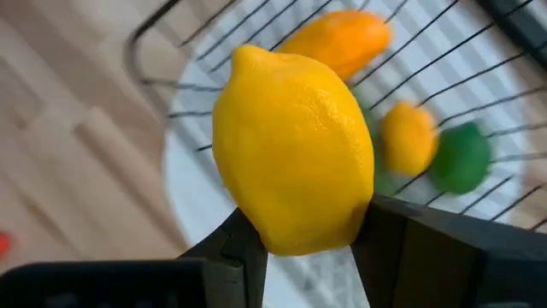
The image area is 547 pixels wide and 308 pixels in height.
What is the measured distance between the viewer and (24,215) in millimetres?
322

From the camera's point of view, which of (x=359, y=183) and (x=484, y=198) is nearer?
(x=359, y=183)

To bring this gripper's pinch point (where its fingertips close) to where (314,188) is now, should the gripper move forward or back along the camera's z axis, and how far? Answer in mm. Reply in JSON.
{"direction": "back", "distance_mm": 30}

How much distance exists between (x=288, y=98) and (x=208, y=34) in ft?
0.879

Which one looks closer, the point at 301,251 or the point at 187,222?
the point at 301,251

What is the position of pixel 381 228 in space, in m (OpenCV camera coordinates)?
(0.027, 0.019, 0.073)

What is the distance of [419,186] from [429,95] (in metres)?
0.095

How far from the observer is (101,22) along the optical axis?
31.0cm

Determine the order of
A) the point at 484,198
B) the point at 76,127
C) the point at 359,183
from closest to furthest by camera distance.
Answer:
the point at 359,183, the point at 484,198, the point at 76,127

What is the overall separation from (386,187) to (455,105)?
4.54 inches

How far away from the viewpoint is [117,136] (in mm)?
312

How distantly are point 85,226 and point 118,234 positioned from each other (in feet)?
0.136

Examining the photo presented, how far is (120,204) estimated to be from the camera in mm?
314

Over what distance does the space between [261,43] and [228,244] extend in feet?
0.895

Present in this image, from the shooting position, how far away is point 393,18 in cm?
28.8

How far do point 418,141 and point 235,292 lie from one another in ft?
0.770

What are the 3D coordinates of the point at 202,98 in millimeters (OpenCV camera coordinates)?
(-83, -62, 303)

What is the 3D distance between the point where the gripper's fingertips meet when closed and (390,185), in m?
0.195

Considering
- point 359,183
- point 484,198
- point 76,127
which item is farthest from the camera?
point 76,127

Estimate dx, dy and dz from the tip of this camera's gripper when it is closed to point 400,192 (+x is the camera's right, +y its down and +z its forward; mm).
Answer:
(117, 21, 182)

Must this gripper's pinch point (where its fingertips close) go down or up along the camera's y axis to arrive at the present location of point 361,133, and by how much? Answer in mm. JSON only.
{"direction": "up", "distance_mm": 24}

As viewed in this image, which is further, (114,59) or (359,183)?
(114,59)

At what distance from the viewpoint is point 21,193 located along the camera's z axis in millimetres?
322

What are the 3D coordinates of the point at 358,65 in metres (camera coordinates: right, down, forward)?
(0.073, -0.082, 0.252)

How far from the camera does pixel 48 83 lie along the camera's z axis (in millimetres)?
316

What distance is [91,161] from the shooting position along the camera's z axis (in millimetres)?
315

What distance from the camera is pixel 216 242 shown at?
0.065m
